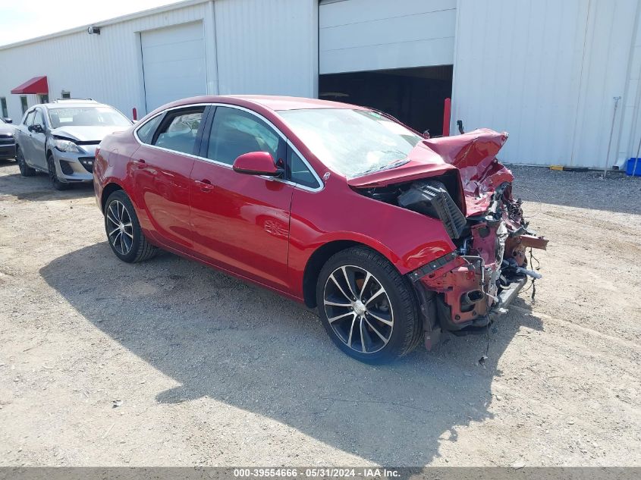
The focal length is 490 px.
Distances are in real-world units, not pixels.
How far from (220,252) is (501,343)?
234 cm

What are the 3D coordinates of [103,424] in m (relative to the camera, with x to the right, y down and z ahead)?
(-1.24, 1.05, 2.79)

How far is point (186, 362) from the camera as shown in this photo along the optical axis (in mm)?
3428

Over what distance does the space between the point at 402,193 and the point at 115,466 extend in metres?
2.27

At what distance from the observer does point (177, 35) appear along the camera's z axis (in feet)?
57.3

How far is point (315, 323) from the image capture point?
398 centimetres

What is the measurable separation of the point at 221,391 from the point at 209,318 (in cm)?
108

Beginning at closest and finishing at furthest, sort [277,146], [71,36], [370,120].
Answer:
1. [277,146]
2. [370,120]
3. [71,36]

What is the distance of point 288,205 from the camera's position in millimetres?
3488

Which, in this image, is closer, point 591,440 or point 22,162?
point 591,440

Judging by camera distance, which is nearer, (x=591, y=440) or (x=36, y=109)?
(x=591, y=440)

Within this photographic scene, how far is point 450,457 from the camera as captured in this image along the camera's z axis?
2.54 meters

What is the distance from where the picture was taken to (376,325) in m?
3.30

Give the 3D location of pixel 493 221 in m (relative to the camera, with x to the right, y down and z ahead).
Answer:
(1.16, -0.12, 3.29)

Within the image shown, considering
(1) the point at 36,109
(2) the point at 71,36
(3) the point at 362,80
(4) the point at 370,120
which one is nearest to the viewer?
(4) the point at 370,120

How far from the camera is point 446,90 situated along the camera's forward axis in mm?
21500

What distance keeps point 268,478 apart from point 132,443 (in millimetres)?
801

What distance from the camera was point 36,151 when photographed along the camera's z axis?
33.9ft

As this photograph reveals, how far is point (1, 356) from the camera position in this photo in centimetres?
349

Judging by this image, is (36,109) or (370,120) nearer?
(370,120)

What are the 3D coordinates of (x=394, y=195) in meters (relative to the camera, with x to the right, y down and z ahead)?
(0.50, -0.30, 3.32)

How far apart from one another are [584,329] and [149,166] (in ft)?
13.3

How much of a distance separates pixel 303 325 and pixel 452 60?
10.00 meters
